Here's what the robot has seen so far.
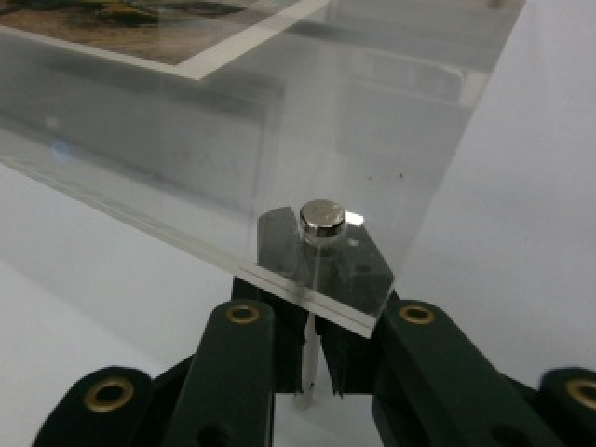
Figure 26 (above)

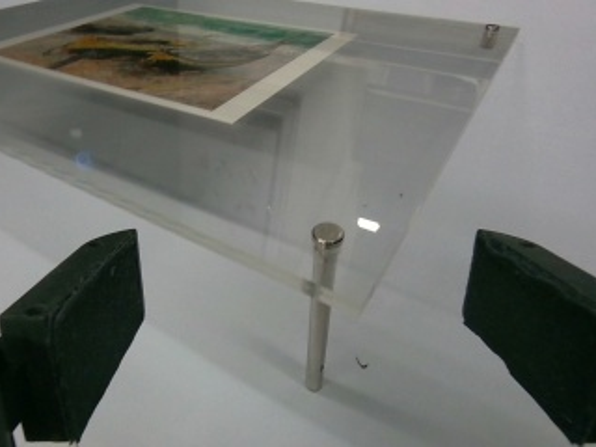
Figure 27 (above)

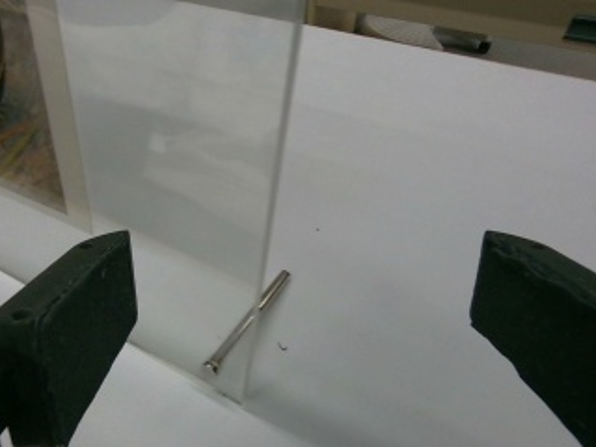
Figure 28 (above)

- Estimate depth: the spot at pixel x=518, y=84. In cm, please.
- 38.7 centimetres
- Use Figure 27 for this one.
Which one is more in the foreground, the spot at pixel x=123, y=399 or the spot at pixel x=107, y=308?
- The spot at pixel x=107, y=308
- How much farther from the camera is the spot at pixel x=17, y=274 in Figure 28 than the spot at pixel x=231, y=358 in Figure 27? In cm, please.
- 5.1 centimetres
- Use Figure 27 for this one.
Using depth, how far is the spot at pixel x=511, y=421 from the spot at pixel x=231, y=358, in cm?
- 9.3 centimetres
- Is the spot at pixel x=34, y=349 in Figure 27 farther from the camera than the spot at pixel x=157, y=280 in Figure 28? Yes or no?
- No
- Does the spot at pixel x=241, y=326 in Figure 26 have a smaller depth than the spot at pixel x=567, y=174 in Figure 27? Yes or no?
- Yes
